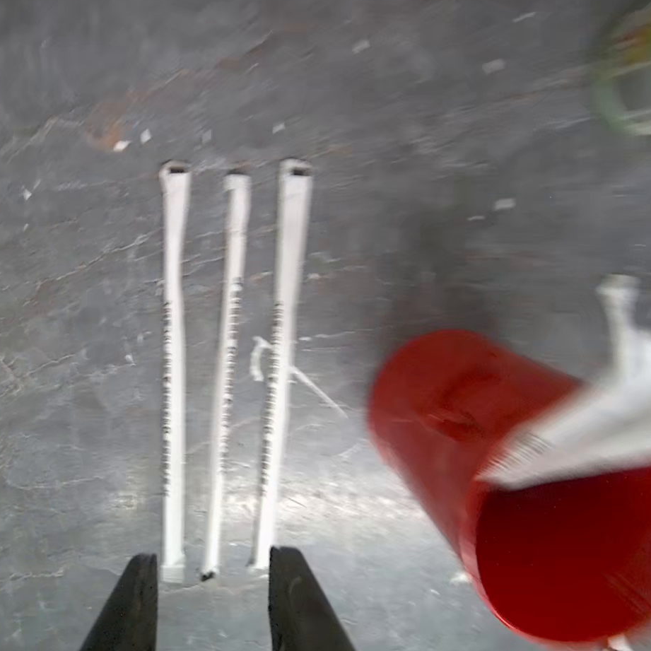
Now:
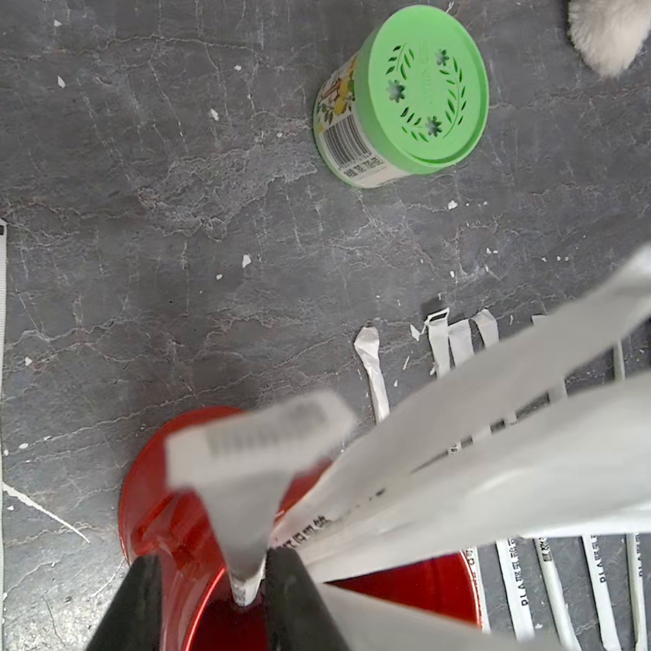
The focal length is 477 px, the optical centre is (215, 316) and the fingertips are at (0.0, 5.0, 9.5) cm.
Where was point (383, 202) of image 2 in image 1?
out of view
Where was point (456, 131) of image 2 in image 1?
out of view
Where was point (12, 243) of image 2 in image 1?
[312, 183]
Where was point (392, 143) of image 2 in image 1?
out of view
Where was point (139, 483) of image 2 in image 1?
[390, 377]
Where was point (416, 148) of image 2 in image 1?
out of view
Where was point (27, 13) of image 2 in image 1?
out of view
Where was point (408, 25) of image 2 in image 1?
out of view
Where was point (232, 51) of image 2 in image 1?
out of view
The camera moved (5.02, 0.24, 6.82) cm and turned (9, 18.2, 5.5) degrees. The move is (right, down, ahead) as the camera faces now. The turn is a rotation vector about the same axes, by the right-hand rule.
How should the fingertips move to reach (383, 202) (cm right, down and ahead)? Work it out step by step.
Match in image 1: out of view, so can't triangulate
Depth by eye ≈ 26.7 cm
Right of the camera ≈ 9.4 cm
Down from the camera ≈ -6.0 cm
Offset = (right, down, depth) − fingertips = (9.4, -6.0, 26.7) − (0.0, 5.0, 9.5) = (9.4, -11.0, 17.2) cm
Would closing now pinch that exact spot? no
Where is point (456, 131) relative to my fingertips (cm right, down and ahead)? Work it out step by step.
Match in image 1: out of view, so can't triangulate
Depth by eye ≈ 22.0 cm
Right of the camera ≈ 11.1 cm
Down from the camera ≈ -8.0 cm
Offset = (right, down, depth) − fingertips = (11.1, -8.0, 22.0) − (0.0, 5.0, 9.5) = (11.1, -13.0, 12.5) cm
Would closing now pinch that exact spot? no
